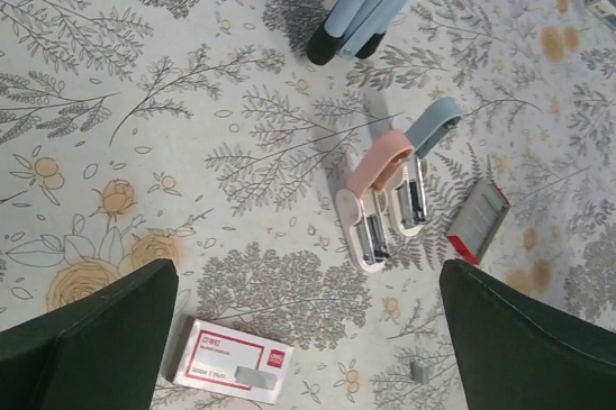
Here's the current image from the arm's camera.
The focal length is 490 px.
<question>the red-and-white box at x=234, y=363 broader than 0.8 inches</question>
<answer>yes</answer>
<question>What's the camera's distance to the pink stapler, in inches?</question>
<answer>12.8 inches</answer>
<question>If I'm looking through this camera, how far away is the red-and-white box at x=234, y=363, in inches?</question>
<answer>11.1 inches</answer>
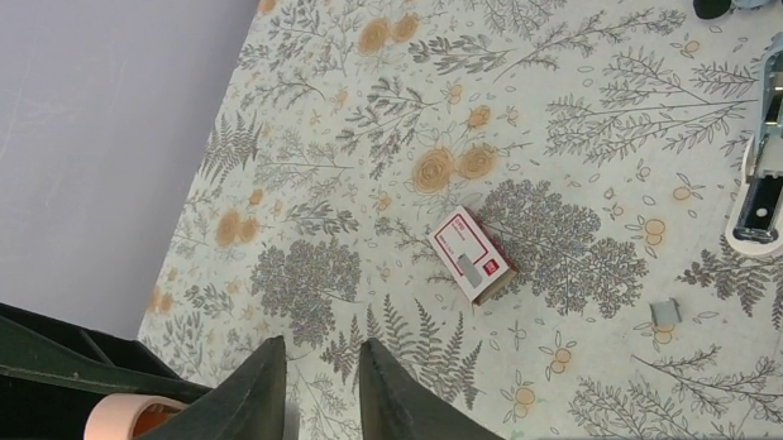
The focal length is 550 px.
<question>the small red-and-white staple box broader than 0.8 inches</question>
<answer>yes</answer>
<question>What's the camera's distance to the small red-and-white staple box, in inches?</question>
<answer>15.5 inches</answer>
